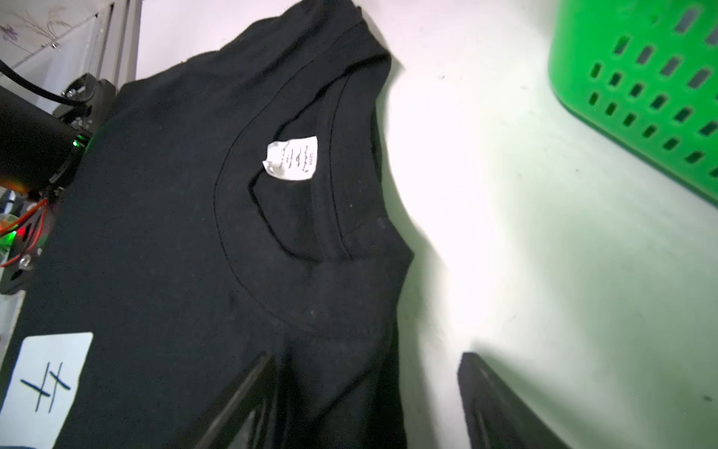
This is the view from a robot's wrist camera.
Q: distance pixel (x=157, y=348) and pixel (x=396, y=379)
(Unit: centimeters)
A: 12.1
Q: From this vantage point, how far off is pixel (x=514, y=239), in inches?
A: 4.2
